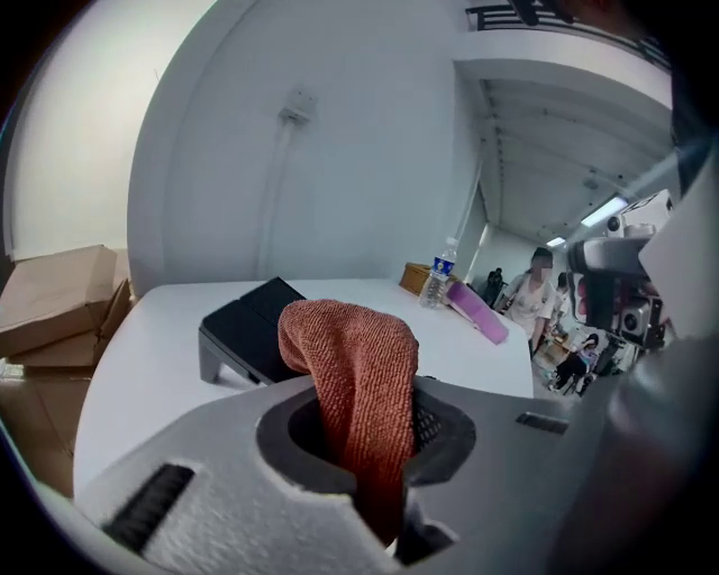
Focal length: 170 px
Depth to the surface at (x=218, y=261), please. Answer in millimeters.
Approximately 375 mm.

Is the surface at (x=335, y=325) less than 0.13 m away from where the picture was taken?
Yes.

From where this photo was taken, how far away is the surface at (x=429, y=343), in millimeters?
Approximately 344 mm.

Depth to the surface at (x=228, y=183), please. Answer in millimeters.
Approximately 315 mm.

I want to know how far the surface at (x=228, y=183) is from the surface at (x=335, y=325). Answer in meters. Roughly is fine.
Approximately 0.47 m.

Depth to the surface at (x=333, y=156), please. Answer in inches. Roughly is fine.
Approximately 18 in.

